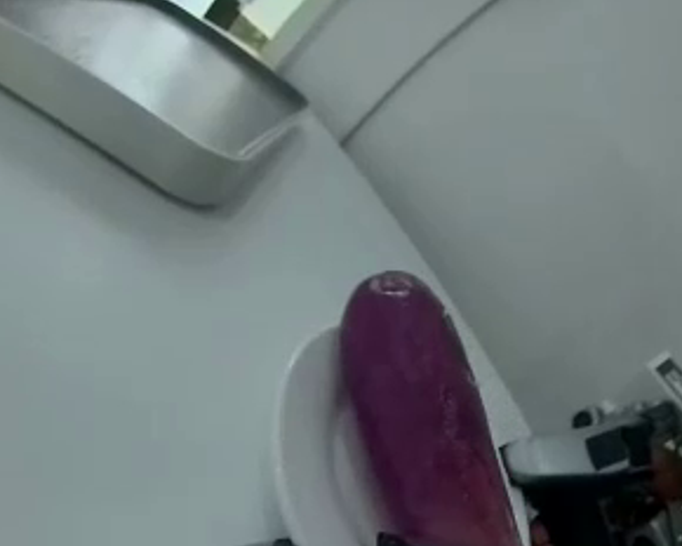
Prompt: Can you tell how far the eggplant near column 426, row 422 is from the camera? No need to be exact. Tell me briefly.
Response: Depth: 0.12 m.

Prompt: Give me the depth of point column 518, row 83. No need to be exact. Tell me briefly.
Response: Around 0.59 m.

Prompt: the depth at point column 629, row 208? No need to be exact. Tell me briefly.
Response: Maybe 0.50 m.

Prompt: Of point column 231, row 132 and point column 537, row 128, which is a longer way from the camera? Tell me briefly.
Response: I think point column 537, row 128.

